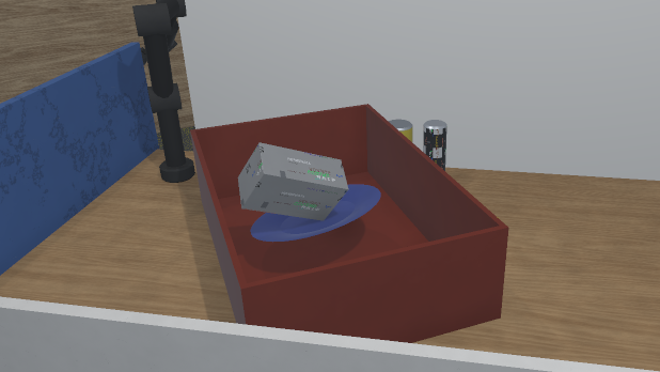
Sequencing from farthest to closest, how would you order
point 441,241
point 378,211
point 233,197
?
1. point 233,197
2. point 378,211
3. point 441,241

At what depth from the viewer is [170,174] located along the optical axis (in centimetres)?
148.6

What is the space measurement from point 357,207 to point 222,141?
382 millimetres

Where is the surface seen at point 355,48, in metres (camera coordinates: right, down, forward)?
(0.068, -0.373, 1.693)

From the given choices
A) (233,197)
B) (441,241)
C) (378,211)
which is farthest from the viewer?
(233,197)

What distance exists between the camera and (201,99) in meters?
1.885

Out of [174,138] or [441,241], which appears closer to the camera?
[441,241]

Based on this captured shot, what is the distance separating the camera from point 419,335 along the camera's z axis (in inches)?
37.41

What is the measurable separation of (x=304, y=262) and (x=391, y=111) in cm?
71.7

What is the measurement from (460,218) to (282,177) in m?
0.308

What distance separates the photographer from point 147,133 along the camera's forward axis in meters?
1.639

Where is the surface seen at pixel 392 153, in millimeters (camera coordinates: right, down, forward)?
(132, -69, 1308)

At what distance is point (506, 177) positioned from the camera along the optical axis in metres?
1.433

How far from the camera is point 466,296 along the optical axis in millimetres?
947

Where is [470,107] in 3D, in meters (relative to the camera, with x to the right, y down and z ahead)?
(0.384, -0.215, 1.684)

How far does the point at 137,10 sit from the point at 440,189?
0.693m

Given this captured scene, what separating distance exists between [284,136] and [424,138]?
316 mm

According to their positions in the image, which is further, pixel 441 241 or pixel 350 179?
pixel 350 179

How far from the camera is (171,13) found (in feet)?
4.625

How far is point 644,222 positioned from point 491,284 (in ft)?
1.566

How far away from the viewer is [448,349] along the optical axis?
2.327ft

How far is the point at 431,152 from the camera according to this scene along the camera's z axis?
1.405 meters

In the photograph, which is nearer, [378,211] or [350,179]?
[378,211]
